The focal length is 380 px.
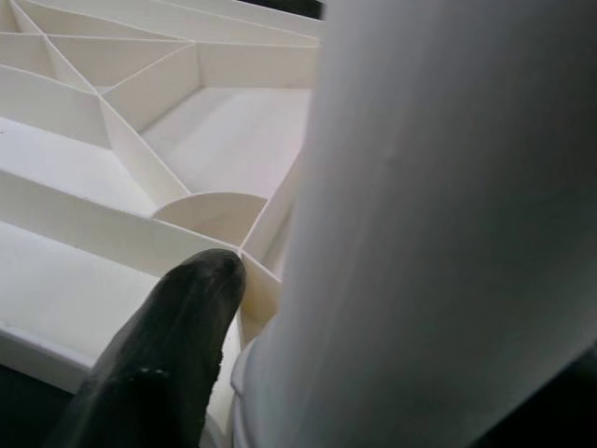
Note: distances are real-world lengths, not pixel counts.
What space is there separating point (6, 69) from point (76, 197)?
12.2cm

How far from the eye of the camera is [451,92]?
5.2cm

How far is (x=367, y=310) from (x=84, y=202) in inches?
4.51

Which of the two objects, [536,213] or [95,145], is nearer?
[536,213]

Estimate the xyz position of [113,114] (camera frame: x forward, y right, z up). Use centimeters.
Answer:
(19.0, -9.3, 5.4)

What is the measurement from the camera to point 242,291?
94 mm

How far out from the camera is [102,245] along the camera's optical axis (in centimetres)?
14.3

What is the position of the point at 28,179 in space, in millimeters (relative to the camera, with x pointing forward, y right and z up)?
(134, -97, 15)

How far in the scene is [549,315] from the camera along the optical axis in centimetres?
5.3

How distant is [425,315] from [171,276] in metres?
0.051

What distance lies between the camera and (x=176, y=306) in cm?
6.5

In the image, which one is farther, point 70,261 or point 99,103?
point 99,103

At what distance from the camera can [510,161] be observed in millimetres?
46

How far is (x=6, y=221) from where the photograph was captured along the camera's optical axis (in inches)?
6.02

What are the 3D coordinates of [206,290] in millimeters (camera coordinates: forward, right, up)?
(71, -17, -13)

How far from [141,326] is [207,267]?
0.071 ft

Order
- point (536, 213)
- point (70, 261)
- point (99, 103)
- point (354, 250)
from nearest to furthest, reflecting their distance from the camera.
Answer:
point (536, 213)
point (354, 250)
point (70, 261)
point (99, 103)

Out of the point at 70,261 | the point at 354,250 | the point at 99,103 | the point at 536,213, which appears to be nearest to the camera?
the point at 536,213

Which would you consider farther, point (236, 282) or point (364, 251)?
point (236, 282)

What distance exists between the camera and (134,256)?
141mm

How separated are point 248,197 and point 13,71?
156 mm

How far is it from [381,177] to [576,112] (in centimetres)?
2.9

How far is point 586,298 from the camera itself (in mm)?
53
